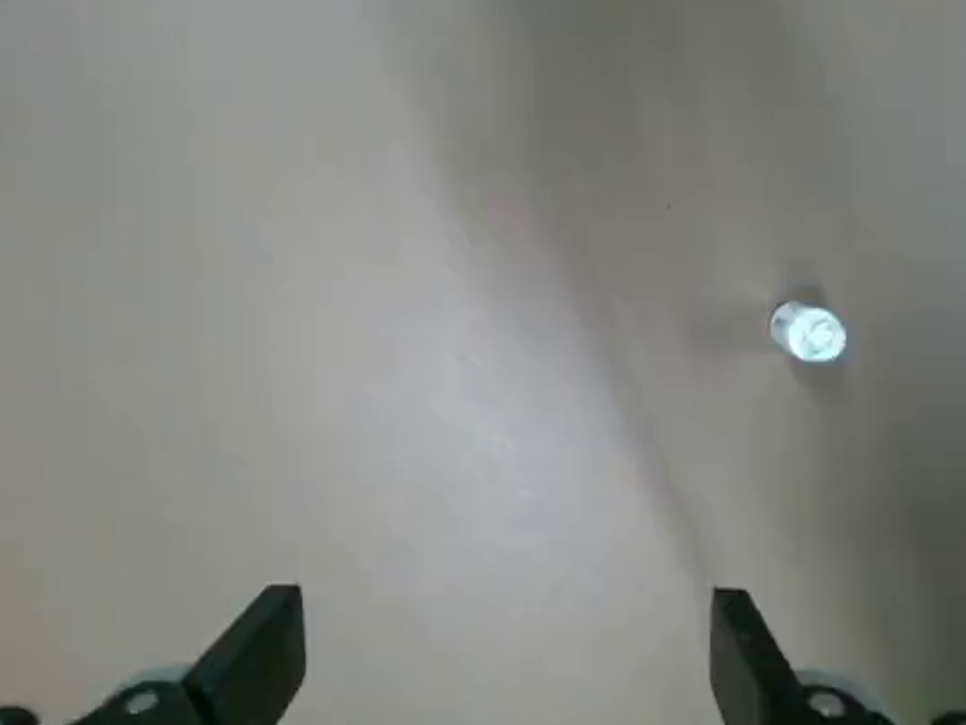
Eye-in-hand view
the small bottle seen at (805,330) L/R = right
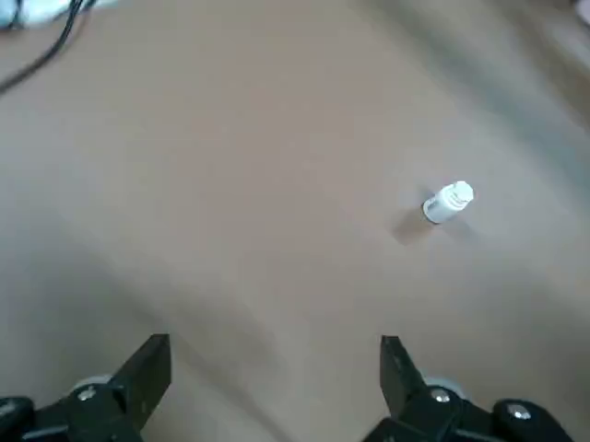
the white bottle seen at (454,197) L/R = right
